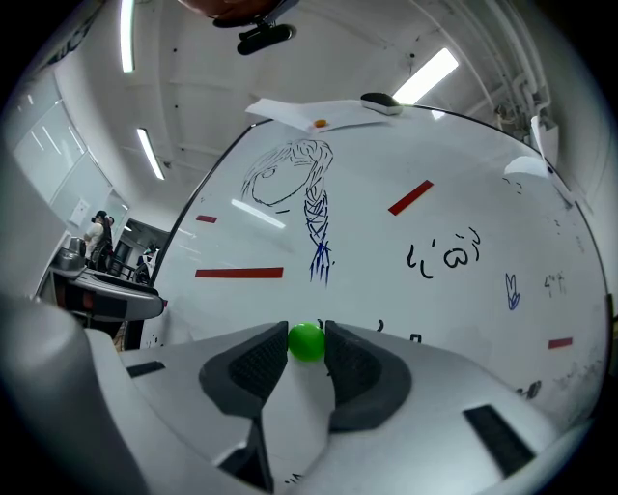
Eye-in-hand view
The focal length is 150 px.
Figure out whether the small green round magnet at (307, 341) or the point at (363, 199) is nearer the camera. Tell me briefly.

Should be the small green round magnet at (307, 341).

depth from camera for the point at (359, 232)
Answer in centimetres. Tell me briefly.

Estimated at 13.5 centimetres.

From the camera, how far is the point at (267, 360), in centimetres? Tell me briefly.

Close to 7.4 centimetres.

How far away from the viewer does the point at (186, 280) sit, in centimetres? Tell me briefly.

Roughly 16.3 centimetres from the viewpoint.

Please determine how far apart the small green round magnet at (307, 341) and the point at (308, 158) are. Answer in centimetres. Tell me briefly.

Looks like 24.5 centimetres.

